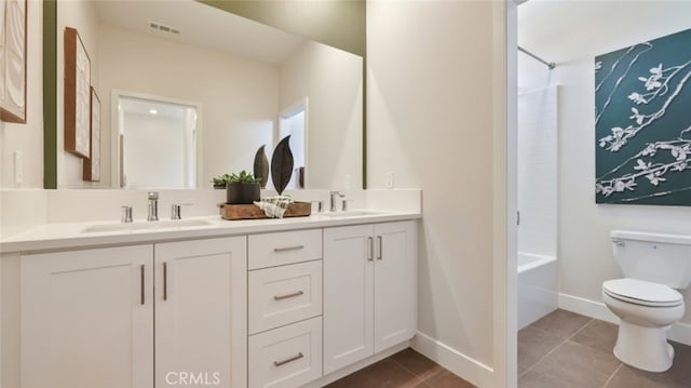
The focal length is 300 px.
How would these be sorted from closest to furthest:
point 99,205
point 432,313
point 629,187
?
point 99,205
point 432,313
point 629,187

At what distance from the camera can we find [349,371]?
166cm

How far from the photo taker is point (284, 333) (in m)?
1.36

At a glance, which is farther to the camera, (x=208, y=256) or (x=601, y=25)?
(x=601, y=25)

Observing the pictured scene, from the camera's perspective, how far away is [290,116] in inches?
79.4

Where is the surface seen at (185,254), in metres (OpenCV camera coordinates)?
(-0.60, 0.23, 1.12)

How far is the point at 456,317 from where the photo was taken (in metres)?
1.68

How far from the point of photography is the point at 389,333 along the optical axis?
175 cm

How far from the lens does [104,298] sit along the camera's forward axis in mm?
986

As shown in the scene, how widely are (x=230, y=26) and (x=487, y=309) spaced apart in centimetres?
213

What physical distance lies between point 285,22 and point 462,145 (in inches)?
54.8

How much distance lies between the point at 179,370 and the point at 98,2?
1.70m

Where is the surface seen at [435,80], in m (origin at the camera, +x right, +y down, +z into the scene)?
(0.54, -0.68, 1.79)

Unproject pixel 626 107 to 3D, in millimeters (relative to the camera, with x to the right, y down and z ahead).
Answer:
(2077, -638, 2211)

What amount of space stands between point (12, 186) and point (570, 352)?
287 cm

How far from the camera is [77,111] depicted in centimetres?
134

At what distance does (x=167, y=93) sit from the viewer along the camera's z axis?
1610mm

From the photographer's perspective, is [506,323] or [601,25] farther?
[601,25]

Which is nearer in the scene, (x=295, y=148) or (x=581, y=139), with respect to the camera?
(x=295, y=148)

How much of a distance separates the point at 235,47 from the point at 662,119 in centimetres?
288

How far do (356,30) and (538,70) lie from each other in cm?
170

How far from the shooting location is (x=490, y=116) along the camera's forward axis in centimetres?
152

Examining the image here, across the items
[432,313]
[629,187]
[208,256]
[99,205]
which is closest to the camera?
[208,256]
